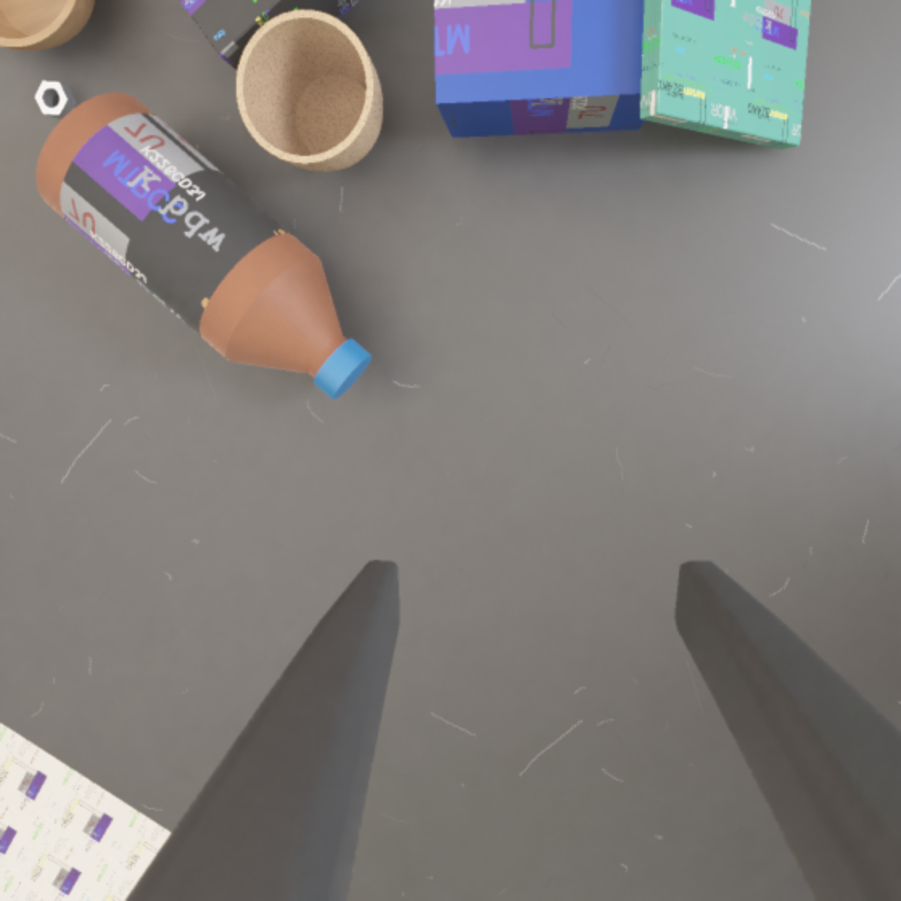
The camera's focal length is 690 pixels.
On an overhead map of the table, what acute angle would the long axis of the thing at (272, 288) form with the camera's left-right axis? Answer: ~41°
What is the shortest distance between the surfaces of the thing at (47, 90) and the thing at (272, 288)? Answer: ~4.5 cm
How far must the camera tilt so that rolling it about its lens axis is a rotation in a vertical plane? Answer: ~77°
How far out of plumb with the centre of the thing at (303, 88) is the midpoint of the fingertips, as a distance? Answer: ~18.3 cm
